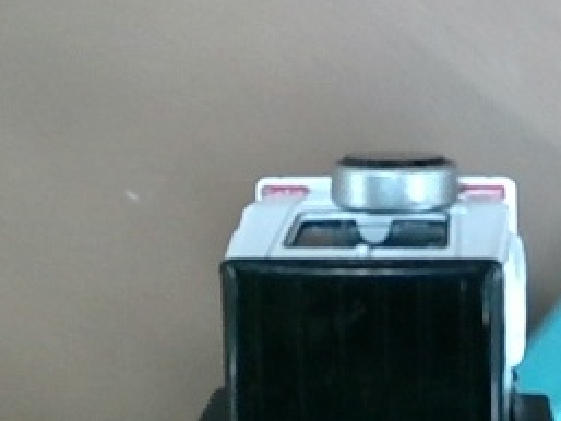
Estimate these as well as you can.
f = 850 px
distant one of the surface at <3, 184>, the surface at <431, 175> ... the surface at <3, 184>
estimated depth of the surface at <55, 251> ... 359 mm
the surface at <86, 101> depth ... 347 mm
